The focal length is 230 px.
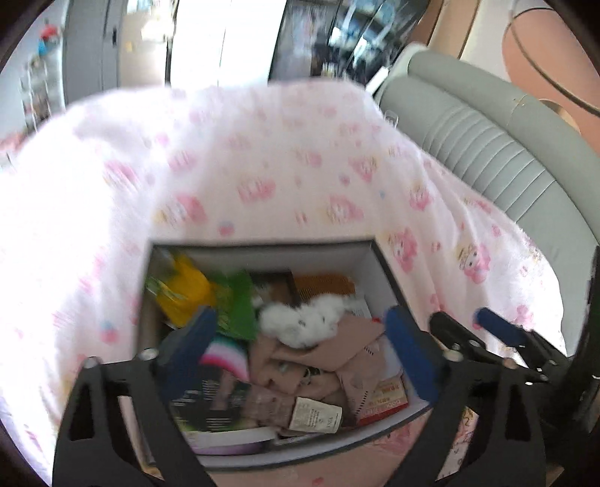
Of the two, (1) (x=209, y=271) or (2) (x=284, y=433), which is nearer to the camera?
(2) (x=284, y=433)

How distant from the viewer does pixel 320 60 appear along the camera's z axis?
4.548 ft

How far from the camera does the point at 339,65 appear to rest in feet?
4.706

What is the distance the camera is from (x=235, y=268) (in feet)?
0.934

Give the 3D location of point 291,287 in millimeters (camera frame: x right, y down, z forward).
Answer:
(-7, 54, 301)

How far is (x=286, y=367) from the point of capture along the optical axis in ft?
0.760

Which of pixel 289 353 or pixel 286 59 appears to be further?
pixel 286 59

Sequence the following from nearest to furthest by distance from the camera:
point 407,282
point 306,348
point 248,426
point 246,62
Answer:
point 248,426 → point 306,348 → point 407,282 → point 246,62

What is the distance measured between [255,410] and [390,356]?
172 millimetres

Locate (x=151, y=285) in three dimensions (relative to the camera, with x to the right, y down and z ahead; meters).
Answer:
(-0.174, 0.046, 0.234)

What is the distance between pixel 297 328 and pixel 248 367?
2.89 inches

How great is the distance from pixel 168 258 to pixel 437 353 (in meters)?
0.290

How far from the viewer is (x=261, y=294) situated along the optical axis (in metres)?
0.289

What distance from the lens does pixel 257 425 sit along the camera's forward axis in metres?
0.181

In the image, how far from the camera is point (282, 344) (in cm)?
25.0

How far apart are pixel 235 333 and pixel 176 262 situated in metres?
0.113

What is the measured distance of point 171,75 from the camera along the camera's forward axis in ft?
4.040
